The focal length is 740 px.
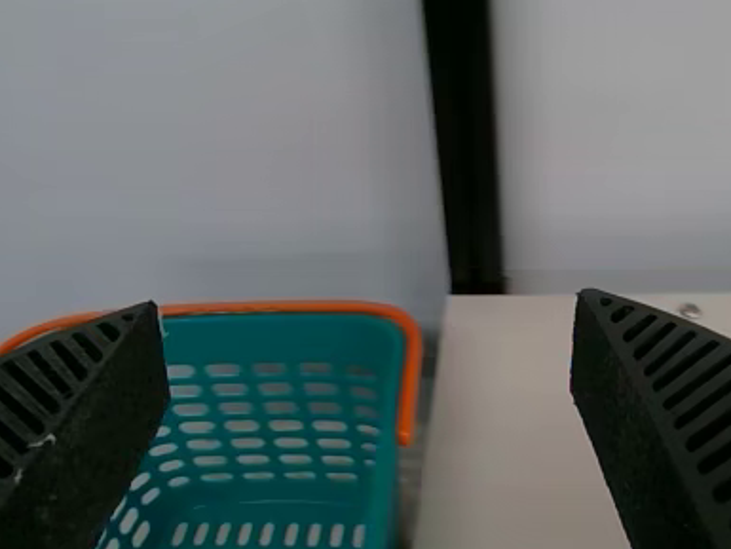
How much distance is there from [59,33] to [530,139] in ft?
1.134

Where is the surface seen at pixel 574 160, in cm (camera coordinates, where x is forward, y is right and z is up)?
(55.5, 15.8, 8.6)

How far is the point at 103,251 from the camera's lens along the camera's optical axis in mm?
667

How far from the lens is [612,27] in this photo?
49.1 centimetres

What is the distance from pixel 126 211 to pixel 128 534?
0.915 feet

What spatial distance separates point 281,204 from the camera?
0.609 meters

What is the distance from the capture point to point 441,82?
488 millimetres

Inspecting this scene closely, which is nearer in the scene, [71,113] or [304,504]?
[304,504]

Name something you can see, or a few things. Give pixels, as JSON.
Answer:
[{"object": "basket", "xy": [291, 333]}]

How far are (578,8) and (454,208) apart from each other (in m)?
0.159

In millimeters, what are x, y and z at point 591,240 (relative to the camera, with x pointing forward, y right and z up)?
(596, 185, 28)

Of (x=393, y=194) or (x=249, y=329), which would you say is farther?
(x=393, y=194)

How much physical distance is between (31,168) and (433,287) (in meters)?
0.343

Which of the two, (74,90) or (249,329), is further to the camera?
(74,90)

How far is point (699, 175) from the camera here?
546 millimetres

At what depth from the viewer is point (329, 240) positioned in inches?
24.53

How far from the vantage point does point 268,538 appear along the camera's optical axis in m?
0.462

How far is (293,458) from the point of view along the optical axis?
48.7 cm
